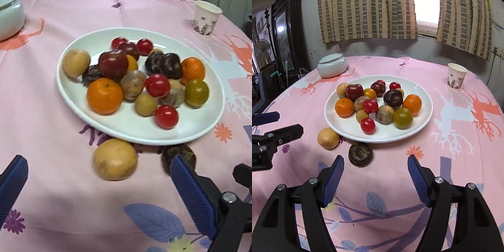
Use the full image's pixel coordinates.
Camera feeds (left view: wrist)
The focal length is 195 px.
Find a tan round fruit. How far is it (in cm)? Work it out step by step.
Position in the image: (114, 160)
Opposite edges: (93, 156), (137, 163)
Span in pixels = √((137 - 93)² + (163 - 156)²) = 45 px
Actual span ≈ 4.6 cm
Depth = focal length · actual span / span in pixels = 195 · 4.6 / 45 = 19.9 cm
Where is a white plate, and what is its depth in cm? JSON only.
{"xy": [210, 120], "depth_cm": 22.5}
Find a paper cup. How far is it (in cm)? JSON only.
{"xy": [207, 17], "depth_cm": 38.4}
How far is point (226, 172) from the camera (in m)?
0.202
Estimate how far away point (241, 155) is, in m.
0.217
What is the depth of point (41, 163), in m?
0.206
